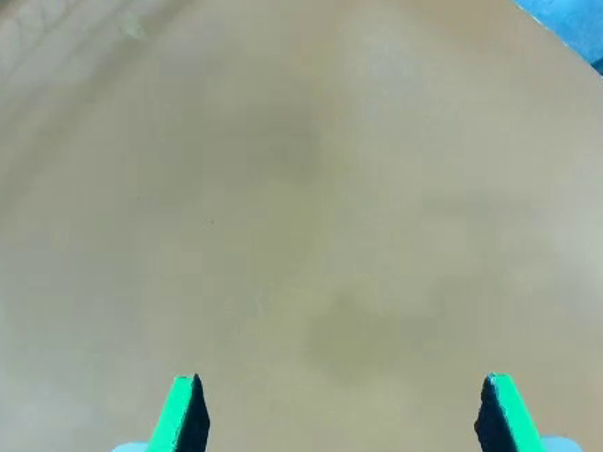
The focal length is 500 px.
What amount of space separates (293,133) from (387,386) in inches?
6.80

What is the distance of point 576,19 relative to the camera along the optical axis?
1236mm

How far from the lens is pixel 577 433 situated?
29.3 centimetres

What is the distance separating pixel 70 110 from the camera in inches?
12.45

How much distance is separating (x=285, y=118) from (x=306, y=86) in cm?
2.7

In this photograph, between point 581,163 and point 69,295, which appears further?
point 581,163

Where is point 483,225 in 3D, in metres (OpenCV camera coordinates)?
(0.121, -0.001, 0.318)

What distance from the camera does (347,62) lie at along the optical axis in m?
0.334

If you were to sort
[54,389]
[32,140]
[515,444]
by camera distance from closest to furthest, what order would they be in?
[515,444], [54,389], [32,140]

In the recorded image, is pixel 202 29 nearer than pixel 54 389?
No

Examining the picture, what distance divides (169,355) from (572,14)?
58.20 inches

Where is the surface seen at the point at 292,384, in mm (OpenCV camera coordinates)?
(-7, 96, 292)

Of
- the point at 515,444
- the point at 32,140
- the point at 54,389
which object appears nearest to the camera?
the point at 515,444

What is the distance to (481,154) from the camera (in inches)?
12.91

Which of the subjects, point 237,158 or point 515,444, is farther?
point 237,158

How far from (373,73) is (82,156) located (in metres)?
0.206

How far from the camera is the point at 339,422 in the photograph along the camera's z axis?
0.947 feet

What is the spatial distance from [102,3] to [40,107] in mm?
92

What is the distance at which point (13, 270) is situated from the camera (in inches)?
11.57

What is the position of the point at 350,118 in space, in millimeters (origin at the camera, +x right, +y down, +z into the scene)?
(32, -72, 326)

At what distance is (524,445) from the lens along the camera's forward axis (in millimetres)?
96

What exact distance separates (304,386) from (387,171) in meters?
0.147

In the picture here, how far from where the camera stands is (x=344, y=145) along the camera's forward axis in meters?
0.322
